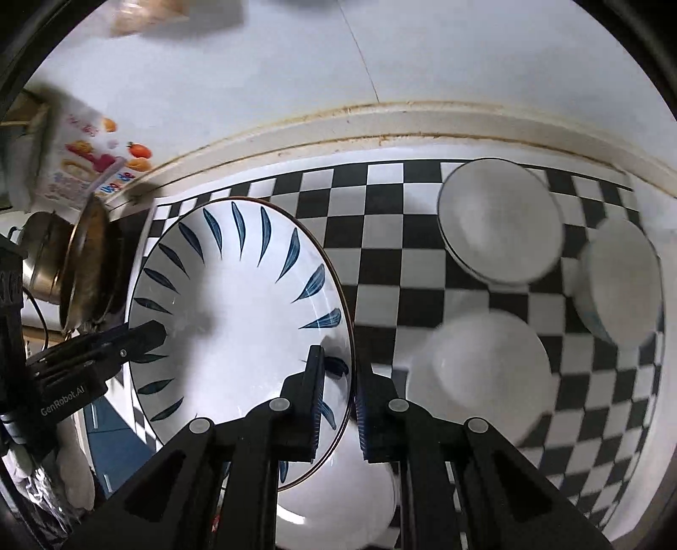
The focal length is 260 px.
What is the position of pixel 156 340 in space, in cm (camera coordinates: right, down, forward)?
(-14.0, 4.1, 16.3)

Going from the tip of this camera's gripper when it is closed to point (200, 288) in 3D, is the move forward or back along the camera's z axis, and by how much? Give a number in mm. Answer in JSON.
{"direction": "forward", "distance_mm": 39}

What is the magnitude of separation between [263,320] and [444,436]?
11.8 cm

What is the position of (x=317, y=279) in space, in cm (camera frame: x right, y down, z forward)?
(-1.0, -0.4, 13.3)

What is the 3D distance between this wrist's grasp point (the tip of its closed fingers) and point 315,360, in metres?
0.027

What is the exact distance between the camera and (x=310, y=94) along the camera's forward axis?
0.790 ft

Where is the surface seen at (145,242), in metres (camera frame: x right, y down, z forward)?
(-0.384, -0.088, 0.412)

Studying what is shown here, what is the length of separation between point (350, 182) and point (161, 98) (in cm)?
29.5

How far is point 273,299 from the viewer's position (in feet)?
0.485

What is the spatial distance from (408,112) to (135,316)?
0.337 meters

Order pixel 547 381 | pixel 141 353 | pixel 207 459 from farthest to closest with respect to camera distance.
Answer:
pixel 547 381
pixel 141 353
pixel 207 459

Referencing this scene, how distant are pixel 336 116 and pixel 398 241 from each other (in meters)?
0.173

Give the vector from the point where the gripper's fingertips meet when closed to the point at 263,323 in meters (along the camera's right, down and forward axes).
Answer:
(-0.045, -0.015, 0.022)

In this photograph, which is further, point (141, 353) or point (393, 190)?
point (393, 190)

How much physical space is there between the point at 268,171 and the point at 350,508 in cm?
44.9

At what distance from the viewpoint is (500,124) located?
212 millimetres

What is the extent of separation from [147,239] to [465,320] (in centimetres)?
55.0

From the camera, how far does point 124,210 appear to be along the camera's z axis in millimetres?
525

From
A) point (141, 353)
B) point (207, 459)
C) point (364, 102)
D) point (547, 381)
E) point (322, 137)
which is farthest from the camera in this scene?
point (322, 137)

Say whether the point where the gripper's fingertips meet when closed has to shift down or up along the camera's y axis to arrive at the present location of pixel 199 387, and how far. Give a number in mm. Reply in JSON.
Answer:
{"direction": "down", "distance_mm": 39}

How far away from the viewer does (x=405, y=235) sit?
25.8 cm

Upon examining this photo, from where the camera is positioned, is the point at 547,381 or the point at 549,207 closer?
the point at 549,207

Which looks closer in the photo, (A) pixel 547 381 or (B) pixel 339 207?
(A) pixel 547 381

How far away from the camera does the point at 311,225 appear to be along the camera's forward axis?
29.7cm

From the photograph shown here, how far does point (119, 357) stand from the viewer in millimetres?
134

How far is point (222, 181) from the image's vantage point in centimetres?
37.2

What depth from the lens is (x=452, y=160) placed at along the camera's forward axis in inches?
10.03
